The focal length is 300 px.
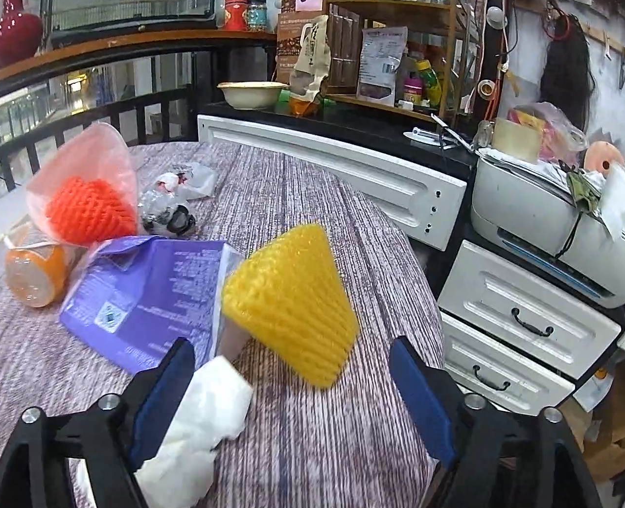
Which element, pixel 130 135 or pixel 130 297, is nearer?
pixel 130 297

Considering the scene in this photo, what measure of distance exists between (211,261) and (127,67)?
1.439 meters

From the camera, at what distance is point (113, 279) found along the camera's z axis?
0.194m

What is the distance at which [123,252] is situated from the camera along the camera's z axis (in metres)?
0.196

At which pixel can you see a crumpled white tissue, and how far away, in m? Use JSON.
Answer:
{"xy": [190, 437], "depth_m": 0.119}

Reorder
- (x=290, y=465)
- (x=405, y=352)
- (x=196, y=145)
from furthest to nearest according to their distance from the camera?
(x=196, y=145), (x=290, y=465), (x=405, y=352)

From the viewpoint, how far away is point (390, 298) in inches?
9.34

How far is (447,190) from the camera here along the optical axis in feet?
1.630

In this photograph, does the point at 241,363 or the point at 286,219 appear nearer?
the point at 241,363

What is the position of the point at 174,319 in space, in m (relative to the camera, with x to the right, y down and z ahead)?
(-0.087, 0.041, 0.173)

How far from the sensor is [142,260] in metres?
0.203

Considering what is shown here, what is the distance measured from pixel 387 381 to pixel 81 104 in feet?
4.873

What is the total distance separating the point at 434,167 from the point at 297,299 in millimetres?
471

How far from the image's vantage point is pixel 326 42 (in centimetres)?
53.6

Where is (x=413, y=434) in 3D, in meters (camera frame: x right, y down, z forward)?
(0.060, 0.102, 0.144)

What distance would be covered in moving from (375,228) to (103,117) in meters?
1.355

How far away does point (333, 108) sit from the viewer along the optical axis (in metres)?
0.759

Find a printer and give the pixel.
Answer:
[562,226]

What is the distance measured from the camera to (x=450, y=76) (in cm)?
53.2

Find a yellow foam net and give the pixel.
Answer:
(292, 305)
